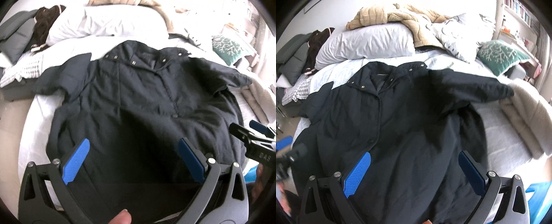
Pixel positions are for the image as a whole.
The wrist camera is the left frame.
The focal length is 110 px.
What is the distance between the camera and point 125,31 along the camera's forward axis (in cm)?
43.5

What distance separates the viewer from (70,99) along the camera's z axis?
23.5 centimetres

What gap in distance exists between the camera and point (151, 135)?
6.38 inches

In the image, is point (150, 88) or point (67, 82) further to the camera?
point (150, 88)

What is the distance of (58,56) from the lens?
1.206 feet

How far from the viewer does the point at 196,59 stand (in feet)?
1.149

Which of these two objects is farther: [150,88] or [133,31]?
[133,31]

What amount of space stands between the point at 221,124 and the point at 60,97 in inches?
16.82

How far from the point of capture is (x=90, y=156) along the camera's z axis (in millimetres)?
156

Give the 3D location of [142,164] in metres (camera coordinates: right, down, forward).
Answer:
(0.013, 0.085, 0.153)

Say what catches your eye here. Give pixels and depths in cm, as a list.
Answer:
- spread black coat (146, 103): 28.4 cm

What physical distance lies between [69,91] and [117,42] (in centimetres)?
37.9

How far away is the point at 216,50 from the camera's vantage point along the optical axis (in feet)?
1.803

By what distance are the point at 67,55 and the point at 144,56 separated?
0.359m

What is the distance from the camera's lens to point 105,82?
30.5 cm

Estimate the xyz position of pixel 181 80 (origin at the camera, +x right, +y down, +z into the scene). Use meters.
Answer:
(0.164, -0.109, 0.344)

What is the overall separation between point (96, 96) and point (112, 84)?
0.061 m

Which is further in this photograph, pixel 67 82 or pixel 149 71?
pixel 149 71
